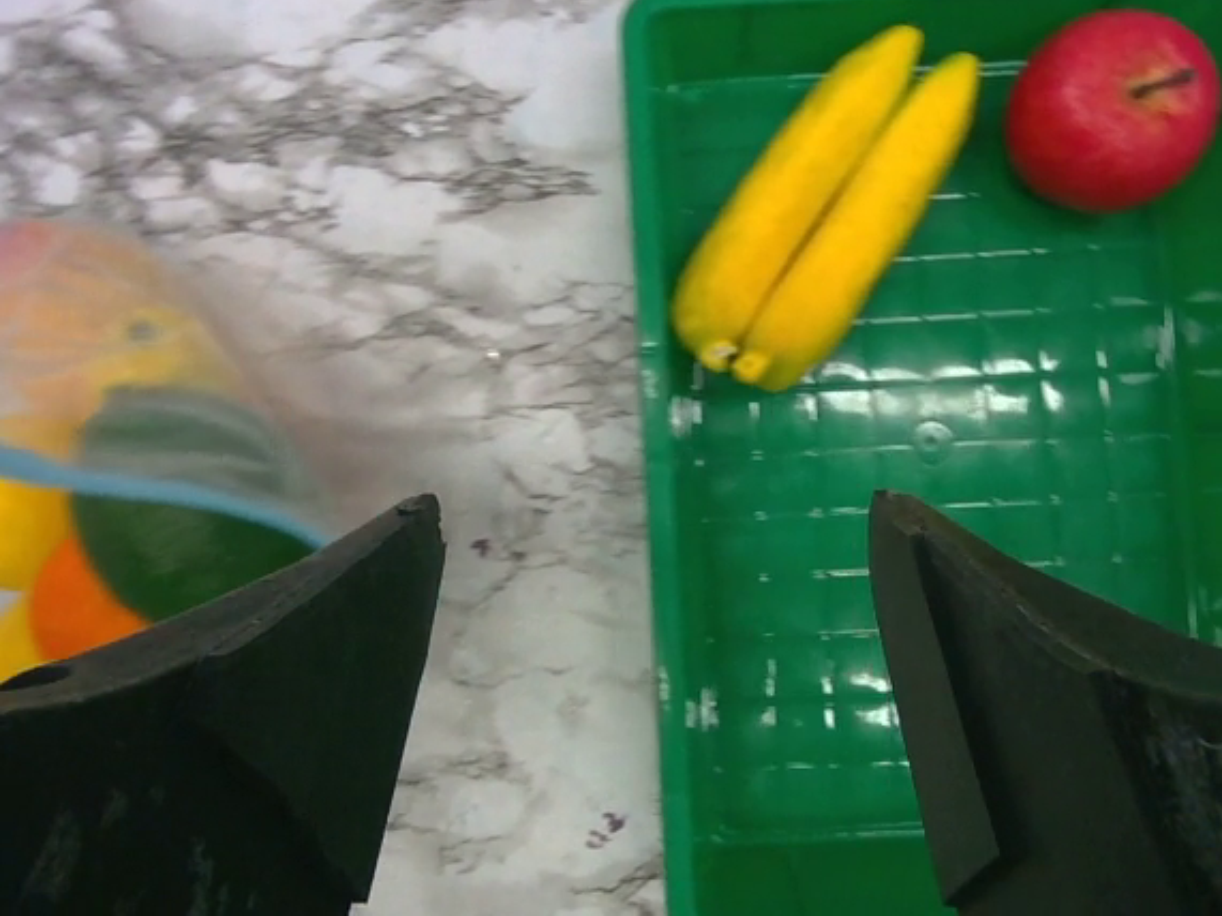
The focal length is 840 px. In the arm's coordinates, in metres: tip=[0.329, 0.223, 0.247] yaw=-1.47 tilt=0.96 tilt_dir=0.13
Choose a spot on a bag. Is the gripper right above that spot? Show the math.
Bag: at (155, 486)
Spot straight below the gripper: (702, 498)
Error right in the image: about -0.149 m
Error up in the image: about 0.007 m
Image right, in the arm's axes = (cos(yaw), sin(yaw)) = (cos(-1.47), sin(-1.47)) = (0.101, -0.995)
Image up, in the arm's axes = (-sin(yaw), cos(yaw)) = (0.995, 0.101)
Move = error right * image right + error up * image up = -0.149 * (0.101, -0.995) + 0.007 * (0.995, 0.101) = (-0.008, 0.149) m
Target = tip + move = (0.329, 0.223) + (-0.008, 0.149) = (0.321, 0.372) m
Length of the move = sqrt((-0.008)^2 + 0.149^2) = 0.149 m
Lined up (within 0.02 m)? 0.149 >= 0.02, so no
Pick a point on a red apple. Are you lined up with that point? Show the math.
Red apple: at (1116, 103)
Spot straight below the gripper: (702, 498)
Error right in the image: about 0.158 m
Error up in the image: about 0.146 m
Image right, in the arm's axes = (cos(yaw), sin(yaw)) = (cos(-1.47), sin(-1.47)) = (0.101, -0.995)
Image up, in the arm's axes = (-sin(yaw), cos(yaw)) = (0.995, 0.101)
Move = error right * image right + error up * image up = 0.158 * (0.101, -0.995) + 0.146 * (0.995, 0.101) = (0.161, -0.142) m
Target = tip + move = (0.329, 0.223) + (0.161, -0.142) = (0.490, 0.081) m
Length of the move = sqrt(0.161^2 + (-0.142)^2) = 0.215 m
Lined up (within 0.02 m)? 0.215 >= 0.02, so no
